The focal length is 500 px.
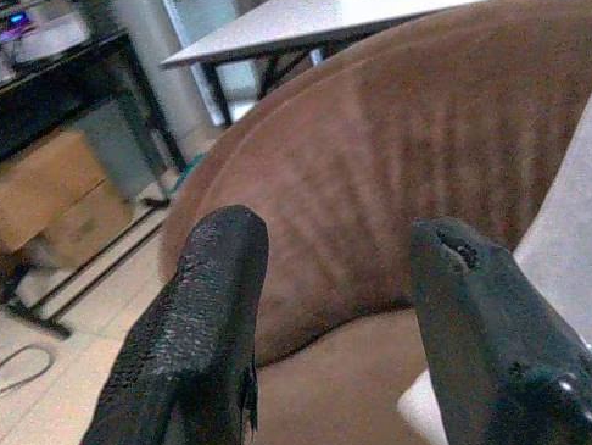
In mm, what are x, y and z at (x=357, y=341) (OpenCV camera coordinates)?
(82, 158, 664)

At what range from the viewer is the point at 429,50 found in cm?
59.1

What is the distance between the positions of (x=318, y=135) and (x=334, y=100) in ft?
0.17

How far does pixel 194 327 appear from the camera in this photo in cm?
6.4

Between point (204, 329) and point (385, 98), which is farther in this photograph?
point (385, 98)

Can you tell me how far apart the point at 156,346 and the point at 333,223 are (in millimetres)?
582

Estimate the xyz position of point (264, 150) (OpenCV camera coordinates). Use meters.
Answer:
(-0.040, -0.092, 0.634)

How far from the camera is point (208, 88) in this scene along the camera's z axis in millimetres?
983

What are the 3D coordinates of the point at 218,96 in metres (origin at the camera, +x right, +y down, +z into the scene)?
(-0.156, -0.253, 0.991)

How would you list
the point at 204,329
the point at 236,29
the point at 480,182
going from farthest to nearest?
the point at 236,29 → the point at 480,182 → the point at 204,329

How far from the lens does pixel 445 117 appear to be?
1.878ft

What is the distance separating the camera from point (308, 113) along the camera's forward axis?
638mm

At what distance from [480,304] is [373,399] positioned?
0.54m

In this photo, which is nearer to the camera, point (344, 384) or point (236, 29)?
point (344, 384)

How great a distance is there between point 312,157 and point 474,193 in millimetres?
200

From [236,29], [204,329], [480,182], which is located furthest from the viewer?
[236,29]

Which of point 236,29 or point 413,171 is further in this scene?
point 236,29

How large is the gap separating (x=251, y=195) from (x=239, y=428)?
560mm

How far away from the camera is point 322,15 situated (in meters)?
0.87

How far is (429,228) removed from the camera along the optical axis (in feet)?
0.29

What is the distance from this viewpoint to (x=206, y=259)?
0.246ft

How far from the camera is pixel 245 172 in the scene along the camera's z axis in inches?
24.72

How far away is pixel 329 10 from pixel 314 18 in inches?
1.77
